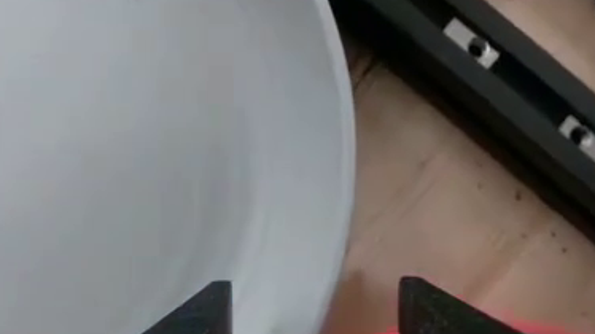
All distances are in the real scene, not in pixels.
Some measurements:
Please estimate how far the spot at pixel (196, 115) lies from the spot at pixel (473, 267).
8.5cm
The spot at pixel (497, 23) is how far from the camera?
13.3cm
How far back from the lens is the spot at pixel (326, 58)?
12.2cm
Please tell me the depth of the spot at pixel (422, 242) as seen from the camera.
14.0cm
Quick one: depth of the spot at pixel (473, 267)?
13.9cm
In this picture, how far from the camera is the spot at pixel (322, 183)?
12.2cm
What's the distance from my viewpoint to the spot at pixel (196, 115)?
13.9cm
